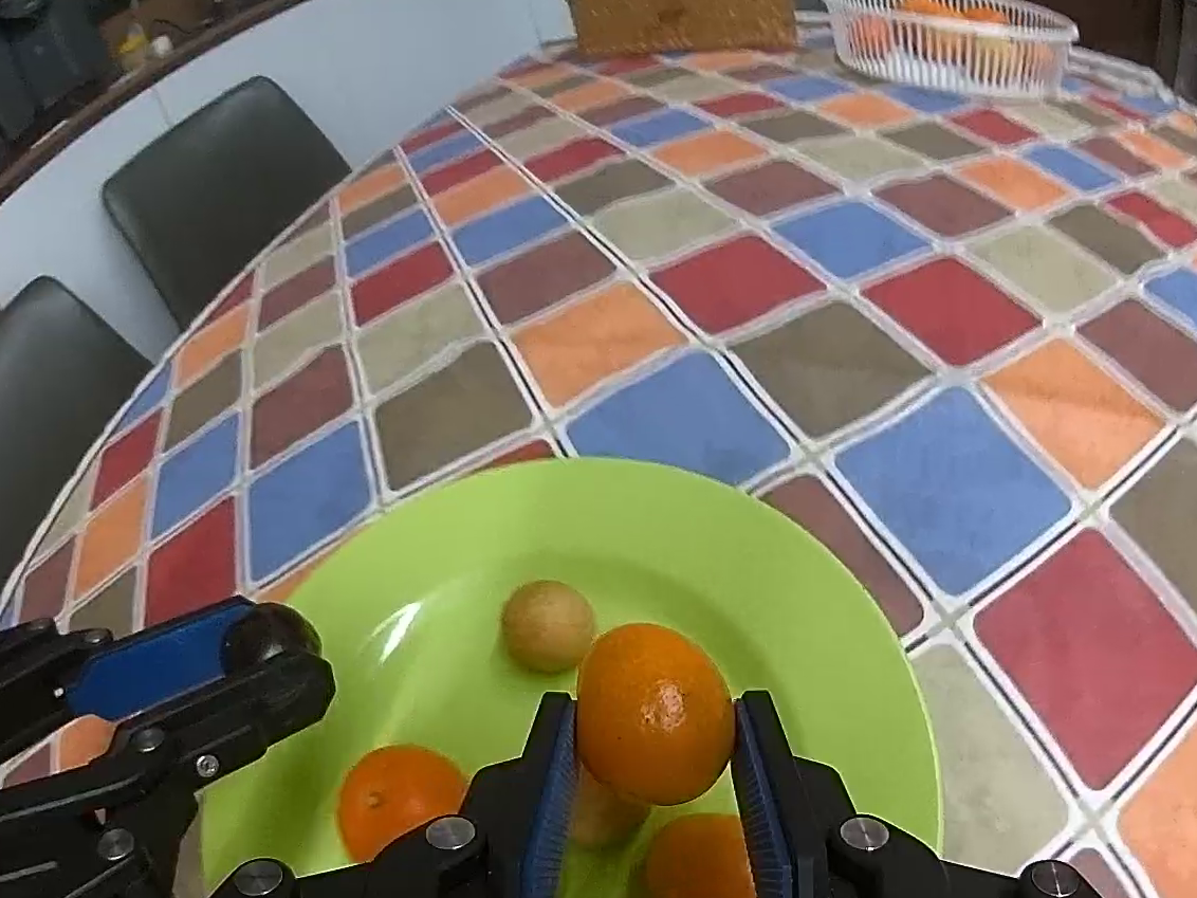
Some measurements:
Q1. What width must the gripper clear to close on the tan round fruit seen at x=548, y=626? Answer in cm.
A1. 2.7

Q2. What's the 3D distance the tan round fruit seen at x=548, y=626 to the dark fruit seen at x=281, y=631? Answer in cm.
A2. 7.2

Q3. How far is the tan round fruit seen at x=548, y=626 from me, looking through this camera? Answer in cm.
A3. 17.6

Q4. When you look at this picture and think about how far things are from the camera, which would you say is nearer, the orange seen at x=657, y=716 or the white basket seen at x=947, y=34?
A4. orange

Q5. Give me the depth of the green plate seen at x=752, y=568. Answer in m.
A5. 0.186

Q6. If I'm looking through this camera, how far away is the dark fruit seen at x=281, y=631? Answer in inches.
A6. 5.4

